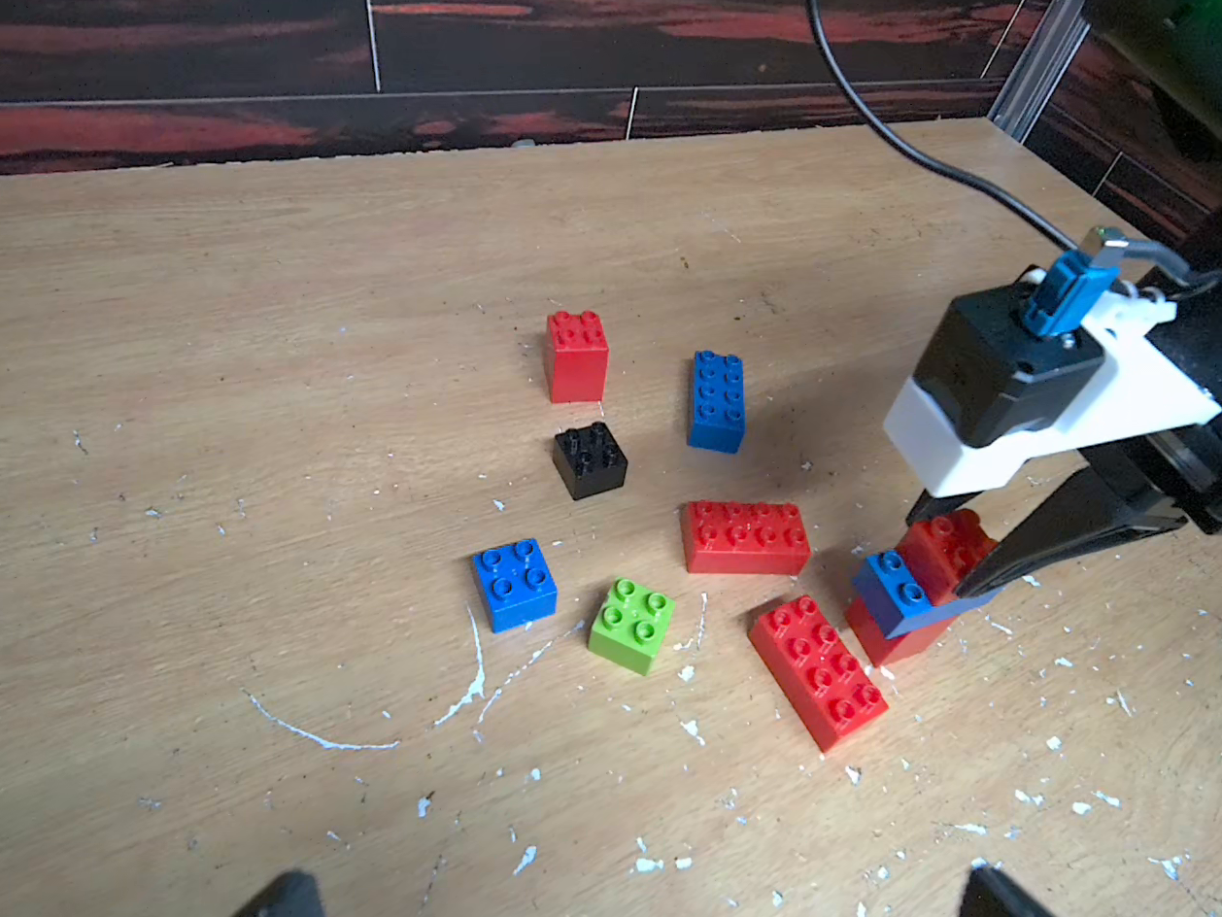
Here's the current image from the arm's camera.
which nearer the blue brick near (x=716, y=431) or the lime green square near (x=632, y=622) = lime green square
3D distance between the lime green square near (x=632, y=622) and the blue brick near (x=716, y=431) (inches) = 5
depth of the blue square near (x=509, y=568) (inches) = 12
